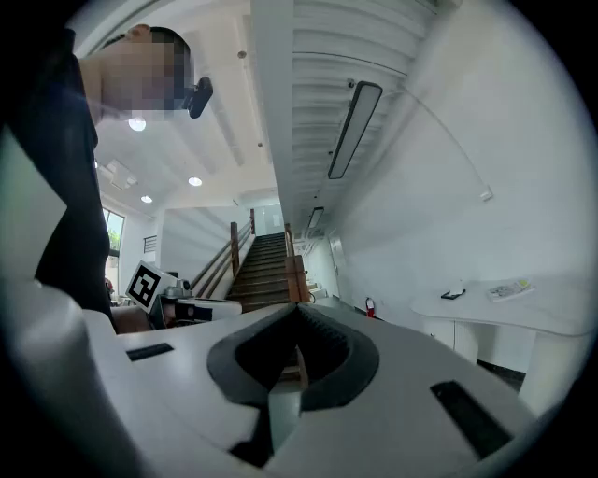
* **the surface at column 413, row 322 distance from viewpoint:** 4 ft
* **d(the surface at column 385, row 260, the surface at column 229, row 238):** 10 ft
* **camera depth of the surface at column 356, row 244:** 8 ft
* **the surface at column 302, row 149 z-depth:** 5 ft
